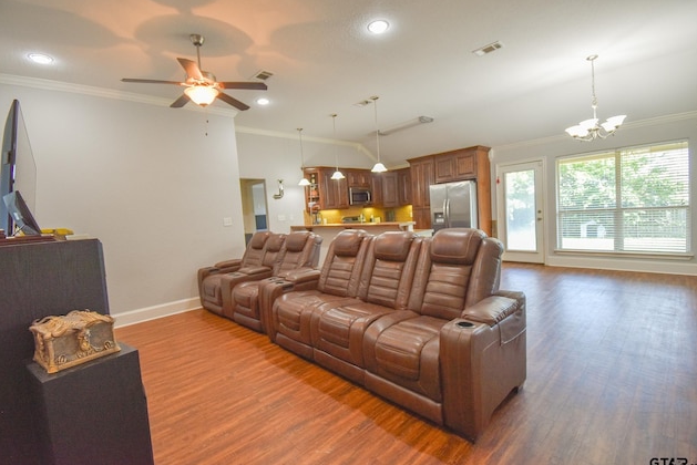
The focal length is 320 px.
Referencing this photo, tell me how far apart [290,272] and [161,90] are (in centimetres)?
288

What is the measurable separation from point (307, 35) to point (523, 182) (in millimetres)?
5449

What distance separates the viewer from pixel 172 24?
2697 millimetres

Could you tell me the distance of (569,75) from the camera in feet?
14.2

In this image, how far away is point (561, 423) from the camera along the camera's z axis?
1852 mm

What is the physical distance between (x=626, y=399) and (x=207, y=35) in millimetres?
4275

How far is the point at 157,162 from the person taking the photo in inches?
171

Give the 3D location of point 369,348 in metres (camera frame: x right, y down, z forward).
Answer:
(0.14, 0.77, 2.13)

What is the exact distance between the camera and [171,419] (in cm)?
213

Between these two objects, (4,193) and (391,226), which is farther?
(391,226)

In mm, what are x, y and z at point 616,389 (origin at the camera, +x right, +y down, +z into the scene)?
(1811, 1058, 2138)

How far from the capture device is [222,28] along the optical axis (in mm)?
2792

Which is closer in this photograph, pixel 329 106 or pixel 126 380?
pixel 126 380

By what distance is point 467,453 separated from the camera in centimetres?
168

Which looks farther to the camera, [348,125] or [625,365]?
[348,125]

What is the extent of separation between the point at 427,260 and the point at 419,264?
8cm

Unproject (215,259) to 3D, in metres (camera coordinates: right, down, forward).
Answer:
(-2.05, 0.42, 4.93)

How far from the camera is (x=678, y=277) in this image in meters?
4.82

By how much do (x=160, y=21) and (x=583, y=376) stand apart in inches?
170

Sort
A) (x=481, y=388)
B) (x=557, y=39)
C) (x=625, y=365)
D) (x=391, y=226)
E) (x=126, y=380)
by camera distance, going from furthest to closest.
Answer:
(x=391, y=226), (x=557, y=39), (x=625, y=365), (x=481, y=388), (x=126, y=380)

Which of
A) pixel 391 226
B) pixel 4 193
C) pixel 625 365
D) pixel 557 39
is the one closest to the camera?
pixel 4 193

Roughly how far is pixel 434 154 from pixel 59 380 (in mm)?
7170

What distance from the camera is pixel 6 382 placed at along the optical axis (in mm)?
1039
